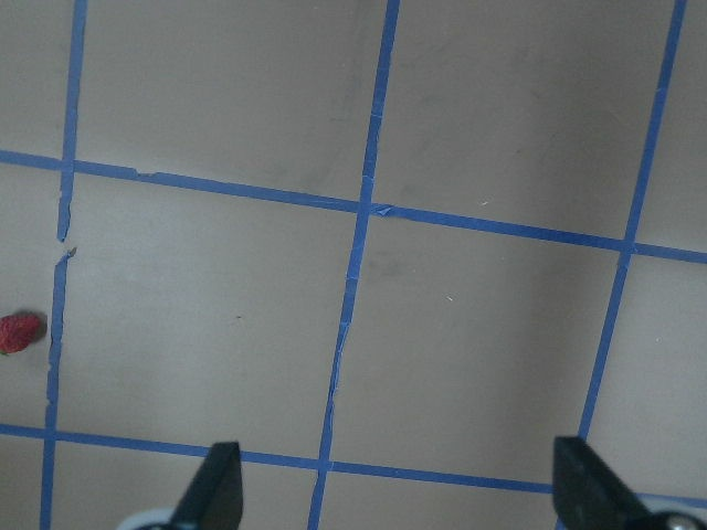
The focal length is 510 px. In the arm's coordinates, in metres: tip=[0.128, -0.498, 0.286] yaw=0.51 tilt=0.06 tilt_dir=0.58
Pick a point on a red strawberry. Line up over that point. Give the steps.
Red strawberry: pixel (18, 328)
Going straight down, the gripper lands at: (351, 300)
Error right in the image ≈ -0.274 m
Error up in the image ≈ -0.012 m
Image right, in the arm's axes = (cos(yaw), sin(yaw)) = (cos(0.51), sin(0.51)) = (0.873, 0.488)
Image up, in the arm's axes = (-sin(yaw), cos(yaw)) = (-0.488, 0.873)
Move = error right × image right + error up × image up = -0.274 × (0.873, 0.488) + (-0.012) × (-0.488, 0.873) = (-0.233, -0.144) m
Goal = tip + move = (0.128, -0.498) + (-0.233, -0.144) = (-0.105, -0.642) m
Length of the move = √((-0.233)² + (-0.144)²) = 0.274 m
Already lined up (within 0.02 m)? 0.274 ≥ 0.02, so no
